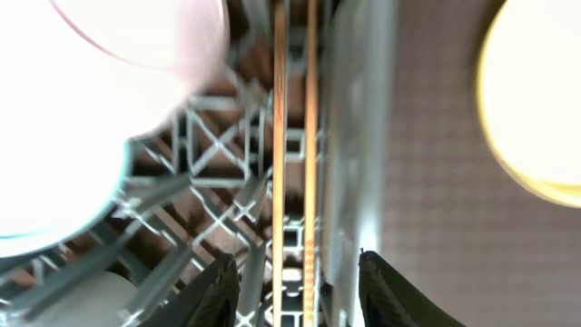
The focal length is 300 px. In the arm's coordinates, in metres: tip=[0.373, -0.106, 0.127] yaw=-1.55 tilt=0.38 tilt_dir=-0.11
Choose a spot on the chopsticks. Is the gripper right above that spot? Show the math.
Chopsticks: at (310, 138)
Where the gripper would land: (282, 198)
Error right in the picture ≈ 0.020 m
Error up in the picture ≈ 0.043 m
Picture right, in the arm's axes = (cos(yaw), sin(yaw)) = (cos(-1.55), sin(-1.55)) = (0.021, -1.000)
Picture up, in the arm's axes = (-sin(yaw), cos(yaw)) = (1.000, 0.021)
Move = error right * picture right + error up * picture up = 0.020 * (0.021, -1.000) + 0.043 * (1.000, 0.021) = (0.043, -0.019) m
New position = tip + move = (0.373, -0.106) + (0.043, -0.019) = (0.416, -0.125) m
Length of the move = sqrt(0.043^2 + (-0.019)^2) = 0.047 m
Lined up (within 0.02 m)? 0.047 >= 0.02, so no
